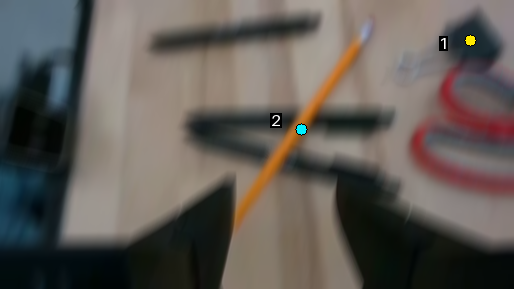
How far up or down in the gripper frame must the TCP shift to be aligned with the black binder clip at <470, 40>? Up 0.06 meters.
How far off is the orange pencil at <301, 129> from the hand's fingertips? Approx. 0.07 meters.
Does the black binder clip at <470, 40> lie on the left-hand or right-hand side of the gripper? Right.
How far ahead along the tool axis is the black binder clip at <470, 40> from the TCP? Approx. 0.08 meters.
